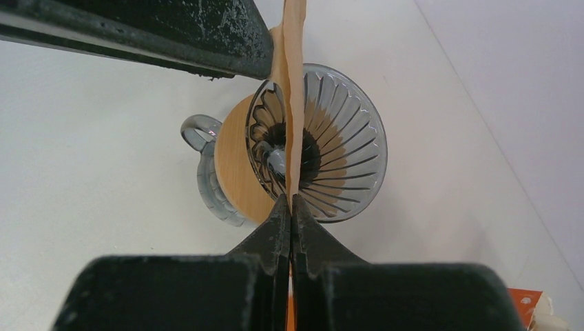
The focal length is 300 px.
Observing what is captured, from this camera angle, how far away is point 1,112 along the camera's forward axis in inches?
9.98

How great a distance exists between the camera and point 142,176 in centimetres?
29.3

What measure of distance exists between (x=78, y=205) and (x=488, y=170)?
0.623 metres

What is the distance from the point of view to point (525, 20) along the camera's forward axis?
44.5 cm

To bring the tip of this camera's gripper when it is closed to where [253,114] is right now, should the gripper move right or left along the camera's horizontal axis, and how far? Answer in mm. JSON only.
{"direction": "left", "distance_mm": 24}

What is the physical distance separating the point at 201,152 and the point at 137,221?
8.9 centimetres

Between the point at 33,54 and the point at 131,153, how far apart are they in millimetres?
122

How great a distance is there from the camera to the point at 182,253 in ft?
0.972

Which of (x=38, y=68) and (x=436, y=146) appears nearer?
(x=38, y=68)

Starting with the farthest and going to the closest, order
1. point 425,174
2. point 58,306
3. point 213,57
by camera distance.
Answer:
point 425,174, point 58,306, point 213,57

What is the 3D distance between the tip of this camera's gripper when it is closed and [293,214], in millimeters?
36

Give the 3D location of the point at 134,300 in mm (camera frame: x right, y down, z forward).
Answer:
(-16, 14, 30)

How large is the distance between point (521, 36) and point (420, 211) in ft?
1.037

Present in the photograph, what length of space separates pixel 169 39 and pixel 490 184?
0.617m

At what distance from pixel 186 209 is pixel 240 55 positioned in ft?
0.823

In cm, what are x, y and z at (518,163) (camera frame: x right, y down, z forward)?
(43.4, -0.4, 56.9)

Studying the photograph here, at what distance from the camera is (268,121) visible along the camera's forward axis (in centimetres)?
21.0

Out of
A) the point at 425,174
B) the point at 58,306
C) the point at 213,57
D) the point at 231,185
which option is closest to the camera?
the point at 213,57

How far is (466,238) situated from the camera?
48.7cm

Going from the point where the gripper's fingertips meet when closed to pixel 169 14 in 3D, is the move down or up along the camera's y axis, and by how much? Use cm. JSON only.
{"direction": "up", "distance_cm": 5.2}

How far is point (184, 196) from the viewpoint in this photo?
0.307 meters

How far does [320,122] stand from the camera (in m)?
0.245

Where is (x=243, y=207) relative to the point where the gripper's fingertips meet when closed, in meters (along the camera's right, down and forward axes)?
(-0.037, 0.014, 0.073)

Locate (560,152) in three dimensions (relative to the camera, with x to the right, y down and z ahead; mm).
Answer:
(460, -22, 507)

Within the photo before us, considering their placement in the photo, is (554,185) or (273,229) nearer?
(273,229)

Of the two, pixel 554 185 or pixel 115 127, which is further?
pixel 554 185

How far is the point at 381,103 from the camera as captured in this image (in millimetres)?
457
